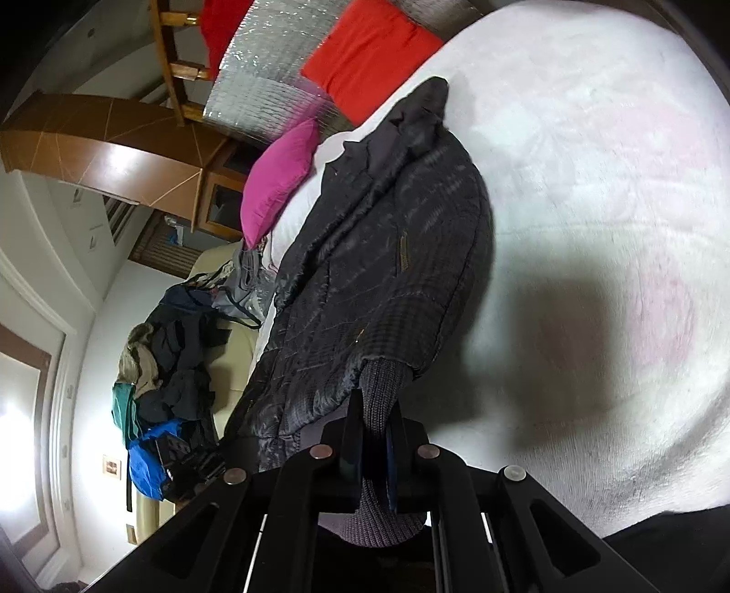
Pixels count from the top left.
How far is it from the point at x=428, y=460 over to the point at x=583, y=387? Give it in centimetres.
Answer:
Around 10.2 centimetres, point to point.
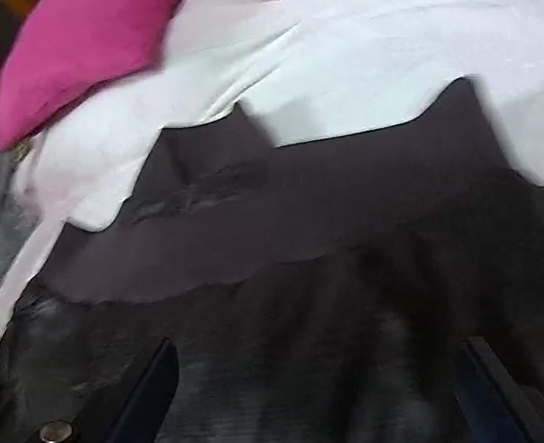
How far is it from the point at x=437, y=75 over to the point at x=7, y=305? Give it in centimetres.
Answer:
Around 67.0 centimetres, point to point.
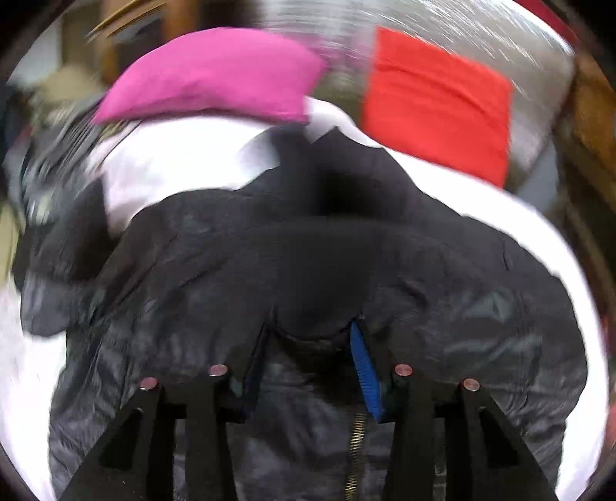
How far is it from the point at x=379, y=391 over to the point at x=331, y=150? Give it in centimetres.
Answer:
Around 27.7 centimetres, point to point.
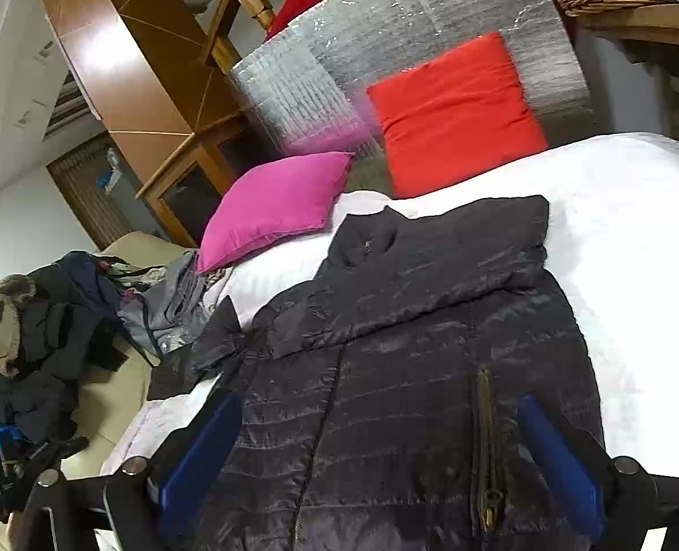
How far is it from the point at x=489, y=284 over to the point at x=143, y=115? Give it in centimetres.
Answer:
Around 117.1 centimetres, point to point.
